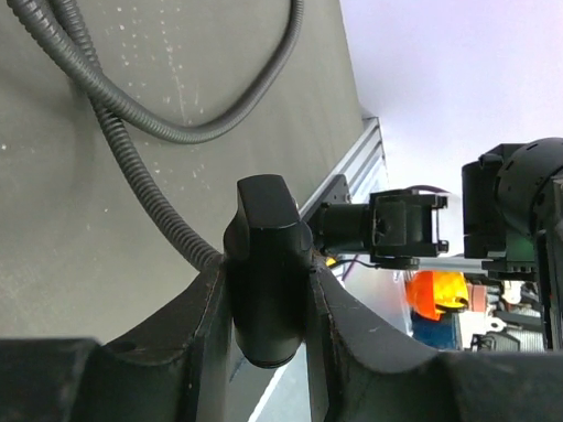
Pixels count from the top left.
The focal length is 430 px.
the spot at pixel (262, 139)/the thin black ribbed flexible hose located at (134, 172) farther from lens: The spot at pixel (262, 139).
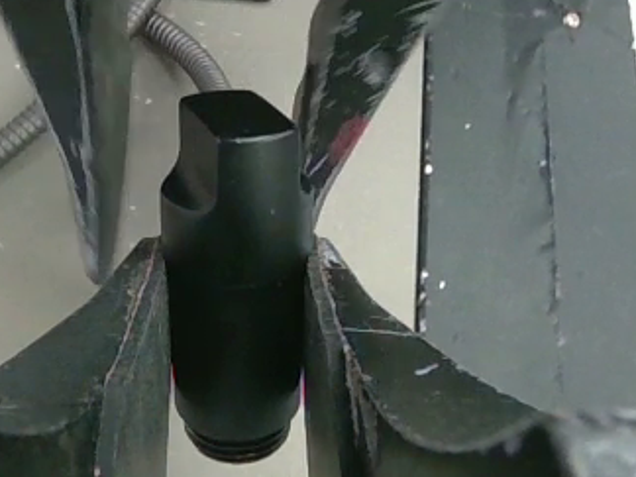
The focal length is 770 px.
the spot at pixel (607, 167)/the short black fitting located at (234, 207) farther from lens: The spot at pixel (607, 167).
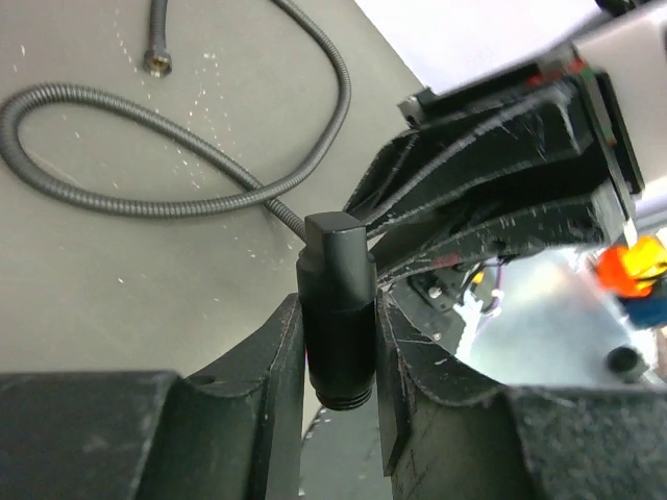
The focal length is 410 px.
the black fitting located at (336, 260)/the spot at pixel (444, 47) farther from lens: The spot at pixel (444, 47).
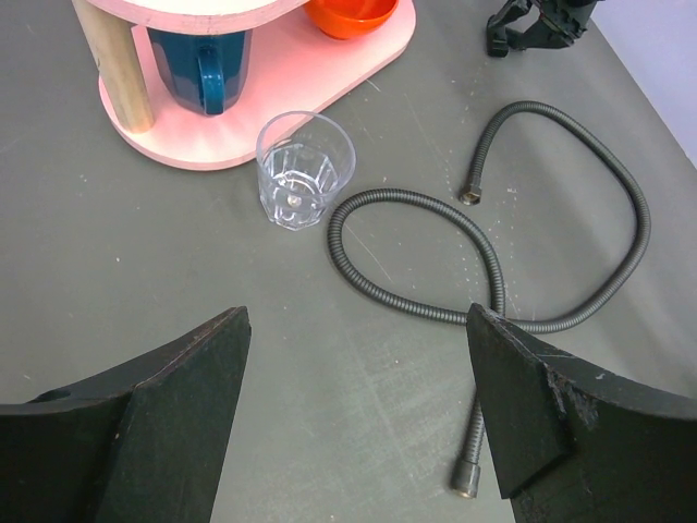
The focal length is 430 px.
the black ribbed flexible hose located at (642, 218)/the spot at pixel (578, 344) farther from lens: The black ribbed flexible hose located at (642, 218).
